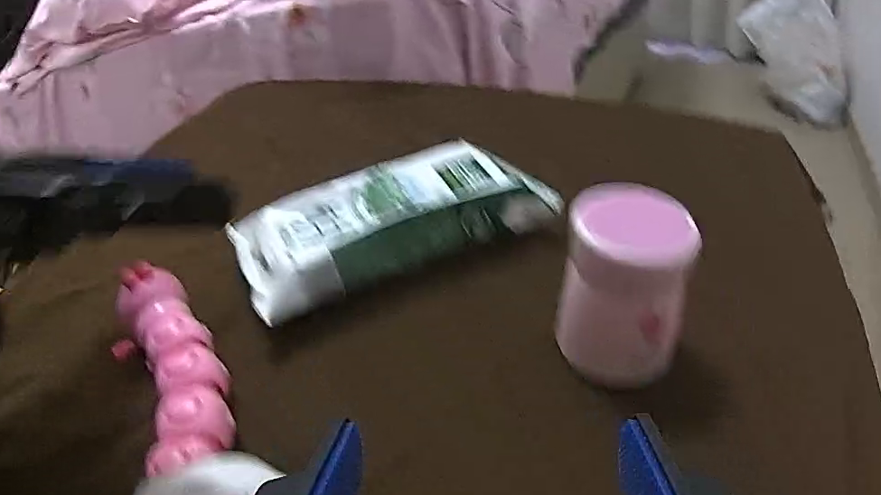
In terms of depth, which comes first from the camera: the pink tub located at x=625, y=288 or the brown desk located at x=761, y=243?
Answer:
the pink tub
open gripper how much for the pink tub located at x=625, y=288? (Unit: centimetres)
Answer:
about 5.0 centimetres
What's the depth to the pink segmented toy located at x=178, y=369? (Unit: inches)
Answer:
about 8.2 inches
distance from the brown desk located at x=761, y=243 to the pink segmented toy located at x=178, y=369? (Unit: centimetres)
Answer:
about 31.9 centimetres
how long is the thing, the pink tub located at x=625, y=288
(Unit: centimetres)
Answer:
about 8.5 centimetres
